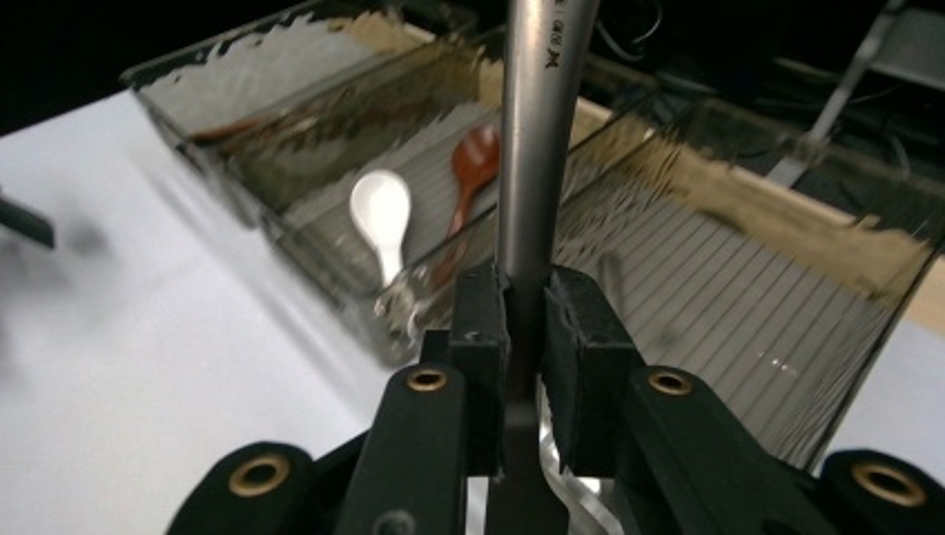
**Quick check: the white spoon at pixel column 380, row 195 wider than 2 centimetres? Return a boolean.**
true

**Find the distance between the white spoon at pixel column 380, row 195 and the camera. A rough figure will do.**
0.36 metres

